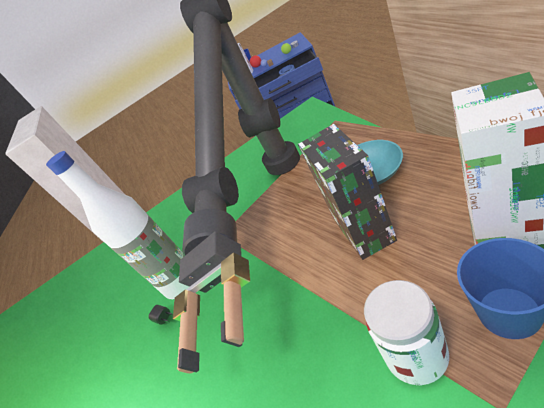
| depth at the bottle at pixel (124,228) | 56 cm |
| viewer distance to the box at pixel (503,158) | 35 cm |
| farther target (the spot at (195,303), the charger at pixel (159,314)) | the charger at pixel (159,314) |
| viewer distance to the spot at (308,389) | 46 cm |
